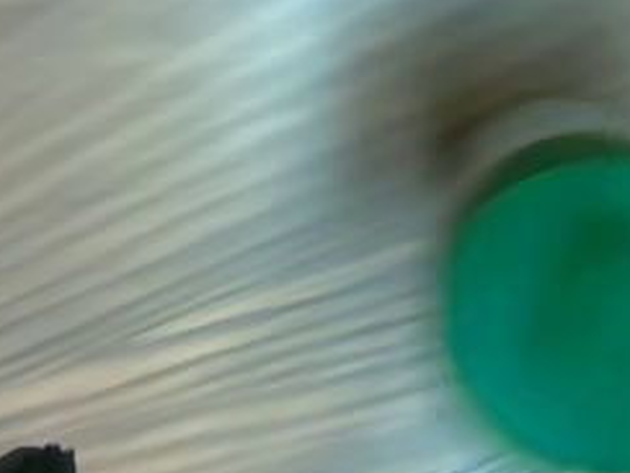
Q: Distance of the point at x=313, y=182 from the lens? (Unit: meters) Use a full sentence.
A: The z-distance from the camera to the point at x=313, y=182 is 0.243 metres.
Q: How far are the point at x=419, y=383 and the point at x=313, y=182 from each other? (Unit: meters) Use a full sentence.
A: The distance separating the point at x=419, y=383 and the point at x=313, y=182 is roughly 0.069 metres.
Q: Estimate the camera's range to the point at x=419, y=383. (Unit: meters) Use a full sentence.
A: The point at x=419, y=383 has a depth from the camera of 0.254 metres.
